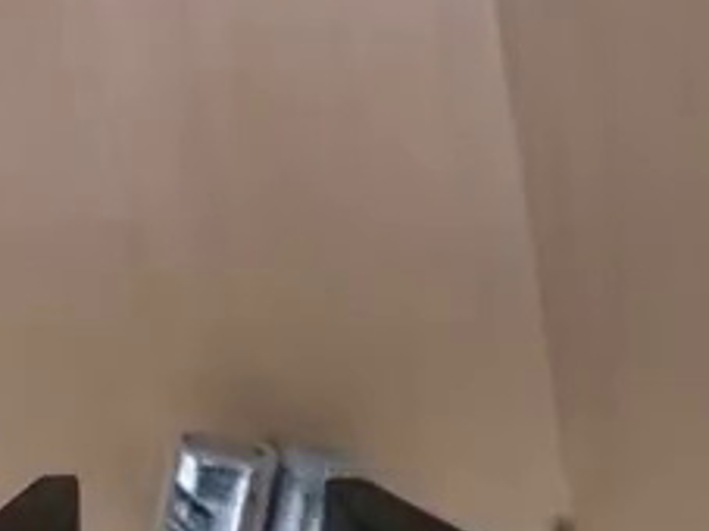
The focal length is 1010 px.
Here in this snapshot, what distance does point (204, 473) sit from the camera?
4.66 inches

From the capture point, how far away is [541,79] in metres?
0.132

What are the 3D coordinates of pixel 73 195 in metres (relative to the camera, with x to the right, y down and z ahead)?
(-0.037, -0.009, 0.129)

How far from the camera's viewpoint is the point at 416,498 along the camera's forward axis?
0.449ft

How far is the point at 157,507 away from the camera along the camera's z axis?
135 millimetres

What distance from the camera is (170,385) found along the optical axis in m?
0.133

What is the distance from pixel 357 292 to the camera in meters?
0.133

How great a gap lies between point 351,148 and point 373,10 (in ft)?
0.055

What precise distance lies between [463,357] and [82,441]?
52 mm

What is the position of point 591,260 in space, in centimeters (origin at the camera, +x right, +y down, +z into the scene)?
(2.8, 0.0, 13.5)

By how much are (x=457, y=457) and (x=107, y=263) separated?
5.2cm

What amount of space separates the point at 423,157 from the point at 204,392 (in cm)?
4.1

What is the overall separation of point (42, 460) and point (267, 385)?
3.3 centimetres

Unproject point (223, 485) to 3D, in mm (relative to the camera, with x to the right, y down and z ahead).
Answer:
(-16, 26, 119)

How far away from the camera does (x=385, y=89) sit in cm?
13.1

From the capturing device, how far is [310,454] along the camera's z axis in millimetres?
132

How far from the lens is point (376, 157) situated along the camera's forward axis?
0.432 ft
